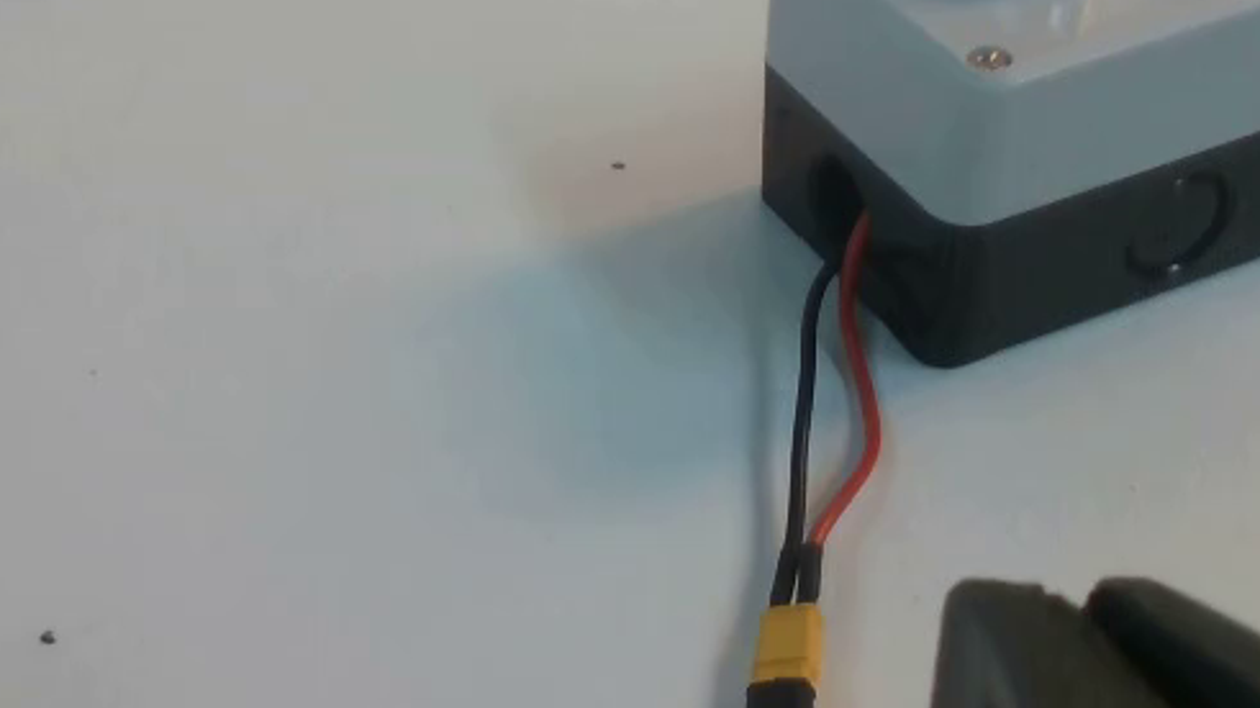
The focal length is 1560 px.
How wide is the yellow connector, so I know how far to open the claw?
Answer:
0.010 m
